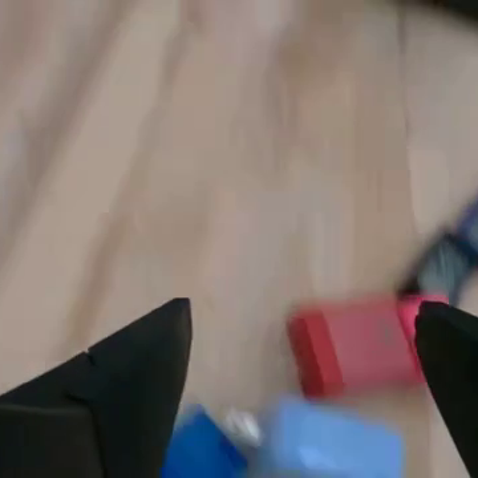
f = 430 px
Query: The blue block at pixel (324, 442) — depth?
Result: 0.17 metres
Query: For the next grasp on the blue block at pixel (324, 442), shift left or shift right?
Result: right
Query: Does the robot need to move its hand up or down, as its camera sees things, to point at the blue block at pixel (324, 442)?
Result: down
